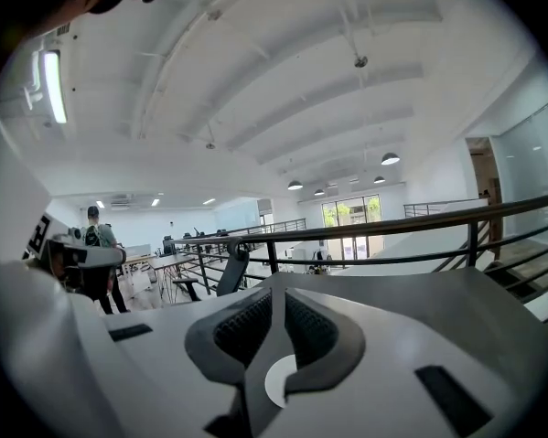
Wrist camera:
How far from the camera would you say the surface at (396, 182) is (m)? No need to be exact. Approximately 5.2 meters
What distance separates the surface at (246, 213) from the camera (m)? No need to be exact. Approximately 6.2 meters
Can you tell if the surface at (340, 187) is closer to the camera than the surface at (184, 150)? No
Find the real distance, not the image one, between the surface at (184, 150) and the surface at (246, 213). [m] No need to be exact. Approximately 3.6 meters
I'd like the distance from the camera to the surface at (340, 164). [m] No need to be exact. Approximately 6.2 meters
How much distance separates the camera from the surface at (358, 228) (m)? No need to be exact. Approximately 0.7 meters
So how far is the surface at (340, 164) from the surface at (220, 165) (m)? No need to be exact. Approximately 5.5 meters
